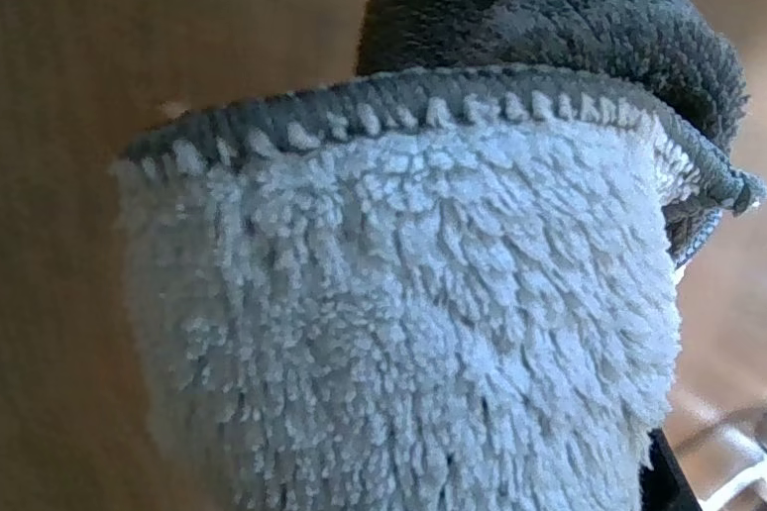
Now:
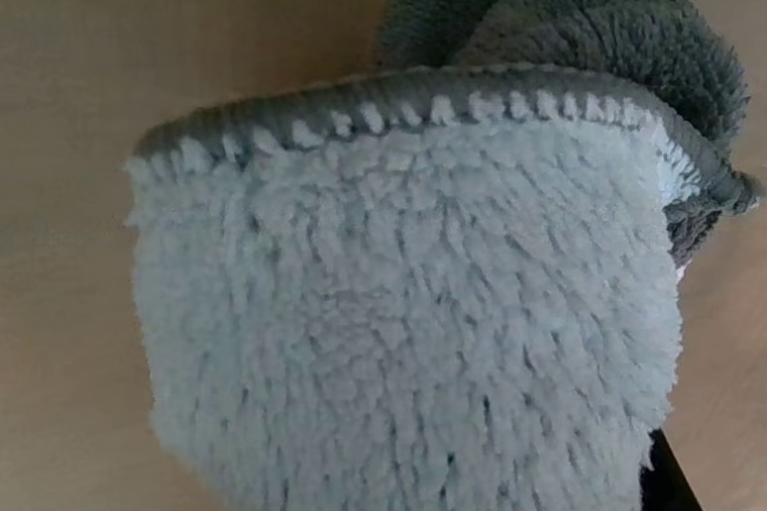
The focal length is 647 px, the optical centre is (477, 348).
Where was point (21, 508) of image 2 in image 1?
out of view
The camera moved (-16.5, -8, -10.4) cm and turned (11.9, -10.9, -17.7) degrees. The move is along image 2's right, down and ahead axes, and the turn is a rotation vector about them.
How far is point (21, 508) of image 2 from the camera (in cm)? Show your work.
In image 1: out of view, so can't triangulate
Depth by eye ≈ 21.0 cm
